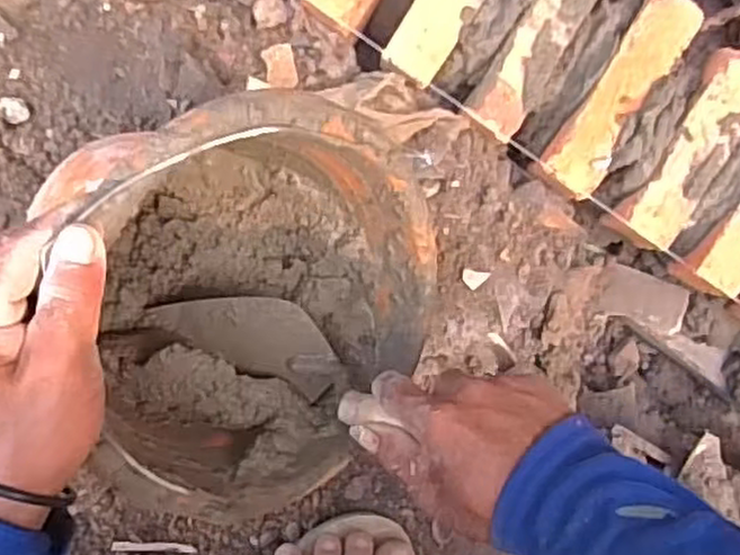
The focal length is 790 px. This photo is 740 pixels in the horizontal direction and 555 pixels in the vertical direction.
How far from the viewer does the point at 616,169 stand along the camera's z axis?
63.1 centimetres

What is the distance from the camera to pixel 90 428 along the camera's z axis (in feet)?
1.112

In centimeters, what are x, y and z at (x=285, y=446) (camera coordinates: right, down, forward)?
(-5.5, 11.3, 51.0)

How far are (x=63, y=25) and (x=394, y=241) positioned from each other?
29.0 cm

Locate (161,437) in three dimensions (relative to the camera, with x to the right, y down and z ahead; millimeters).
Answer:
(-125, 98, 471)

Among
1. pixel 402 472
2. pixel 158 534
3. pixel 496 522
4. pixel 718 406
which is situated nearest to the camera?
pixel 496 522

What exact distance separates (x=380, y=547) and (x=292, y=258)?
0.729 ft

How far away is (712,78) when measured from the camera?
62.3cm

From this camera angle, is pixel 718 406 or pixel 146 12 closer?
pixel 146 12

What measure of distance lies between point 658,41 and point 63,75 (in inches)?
17.28

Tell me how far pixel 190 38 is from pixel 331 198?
0.194m

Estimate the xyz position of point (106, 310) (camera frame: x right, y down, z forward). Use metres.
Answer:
(-0.170, 0.023, 0.517)

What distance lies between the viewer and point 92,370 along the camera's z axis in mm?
334

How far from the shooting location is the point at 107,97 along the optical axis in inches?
23.55

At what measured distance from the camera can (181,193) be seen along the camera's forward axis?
0.546m

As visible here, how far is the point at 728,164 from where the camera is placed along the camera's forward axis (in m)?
0.629

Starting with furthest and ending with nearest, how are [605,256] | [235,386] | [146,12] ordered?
1. [605,256]
2. [146,12]
3. [235,386]

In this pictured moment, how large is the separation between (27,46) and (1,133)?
6.3 cm

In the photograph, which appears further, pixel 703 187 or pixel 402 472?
pixel 703 187

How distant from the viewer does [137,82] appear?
607 millimetres

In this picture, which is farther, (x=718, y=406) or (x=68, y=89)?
(x=718, y=406)

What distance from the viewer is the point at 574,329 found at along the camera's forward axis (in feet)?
2.557
